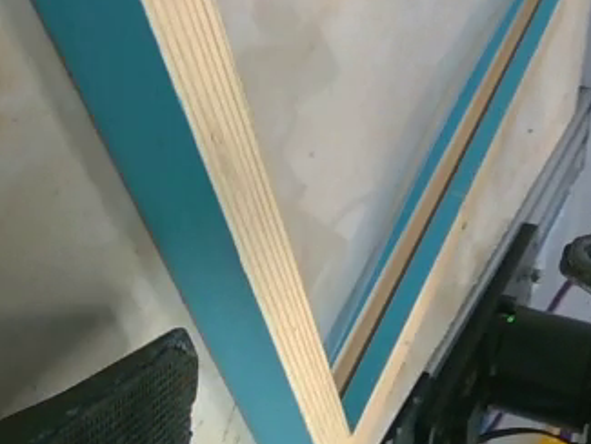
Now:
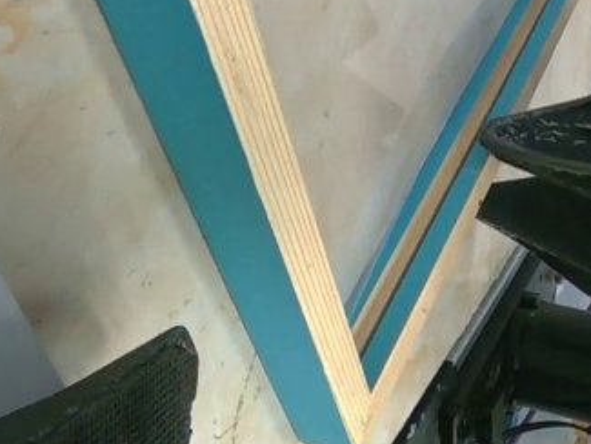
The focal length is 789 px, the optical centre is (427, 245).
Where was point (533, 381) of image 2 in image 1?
[509, 386]
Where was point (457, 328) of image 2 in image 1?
[435, 338]
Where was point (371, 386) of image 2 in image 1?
[352, 427]
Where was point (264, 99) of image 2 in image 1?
[251, 172]
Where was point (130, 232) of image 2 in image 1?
[105, 310]
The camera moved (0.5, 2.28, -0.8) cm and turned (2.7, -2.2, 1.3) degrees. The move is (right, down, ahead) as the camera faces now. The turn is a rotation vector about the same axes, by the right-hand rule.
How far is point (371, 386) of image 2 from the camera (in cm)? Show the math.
Match in image 1: (352, 427)
Lens distortion: small
Corrected for the turn = (352, 427) rotated by (-2.7, 2.2, -1.3) degrees = (386, 467)
Disparity in y = 467 - 386 = 81 px
Pixels from centre = 467 - 245 = 222 px
Depth = (focal length * move down - pixels from centre * move ahead) / disparity = (789 * 2.28 - 222 * (-0.8)) / 81 = (1798.92 - (-177.6)) / 81 = 1976.52 / 81 = 24.4 cm
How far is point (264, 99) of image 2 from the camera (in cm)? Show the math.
Match in image 1: (251, 172)
Lens distortion: small
Corrected for the turn = (251, 172) rotated by (-2.7, 2.2, -1.3) degrees = (282, 213)
Disparity in y = 213 - 99 = 114 px
Pixels from centre = 213 - 245 = -32 px
Depth = (focal length * move down - pixels from centre * move ahead) / disparity = (789 * 2.28 - (-32) * (-0.8)) / 114 = (1798.92 - 25.6) / 114 = 1773.32 / 114 = 15.6 cm
